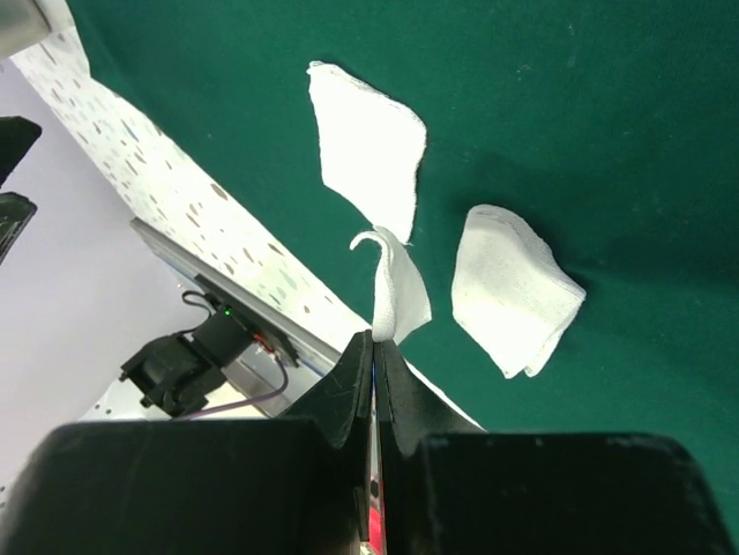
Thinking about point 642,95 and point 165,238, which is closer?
point 642,95

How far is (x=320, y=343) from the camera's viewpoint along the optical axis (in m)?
0.46

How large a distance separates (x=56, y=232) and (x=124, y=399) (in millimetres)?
314

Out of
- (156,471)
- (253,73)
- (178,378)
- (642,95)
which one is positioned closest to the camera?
(156,471)

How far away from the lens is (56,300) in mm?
689

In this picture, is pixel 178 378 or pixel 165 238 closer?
pixel 178 378

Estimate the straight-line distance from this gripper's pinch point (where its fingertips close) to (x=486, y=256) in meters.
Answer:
0.05

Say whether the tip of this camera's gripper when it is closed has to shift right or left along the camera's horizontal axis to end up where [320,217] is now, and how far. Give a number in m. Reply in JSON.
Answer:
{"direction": "left", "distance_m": 0.030}

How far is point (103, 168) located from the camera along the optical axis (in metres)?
0.60

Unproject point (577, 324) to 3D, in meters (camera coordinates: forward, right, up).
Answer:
(0.163, 0.072, -0.014)

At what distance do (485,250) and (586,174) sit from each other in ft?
0.17

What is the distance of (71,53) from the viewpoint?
0.35 m

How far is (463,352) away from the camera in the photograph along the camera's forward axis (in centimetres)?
24.1

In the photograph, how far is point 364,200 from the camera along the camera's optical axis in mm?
201

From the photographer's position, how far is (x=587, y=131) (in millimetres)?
110

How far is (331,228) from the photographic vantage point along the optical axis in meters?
0.24

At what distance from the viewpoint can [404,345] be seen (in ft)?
0.95

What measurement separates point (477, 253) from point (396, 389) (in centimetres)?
9.0

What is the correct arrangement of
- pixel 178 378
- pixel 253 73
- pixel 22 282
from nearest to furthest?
pixel 253 73 < pixel 178 378 < pixel 22 282

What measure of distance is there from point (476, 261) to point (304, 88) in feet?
0.31

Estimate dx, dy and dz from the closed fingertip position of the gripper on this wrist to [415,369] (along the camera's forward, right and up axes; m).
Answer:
(0.160, 0.026, -0.040)

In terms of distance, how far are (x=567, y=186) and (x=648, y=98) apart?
0.03 meters

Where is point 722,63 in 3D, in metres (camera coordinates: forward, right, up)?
(0.083, 0.064, 0.041)

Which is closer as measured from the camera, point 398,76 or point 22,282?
point 398,76

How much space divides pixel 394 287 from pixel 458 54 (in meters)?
0.07

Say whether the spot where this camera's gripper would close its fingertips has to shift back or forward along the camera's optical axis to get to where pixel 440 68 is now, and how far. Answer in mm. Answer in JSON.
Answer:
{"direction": "back", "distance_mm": 23}

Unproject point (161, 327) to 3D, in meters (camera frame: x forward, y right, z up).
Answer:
(0.845, -0.407, -0.080)
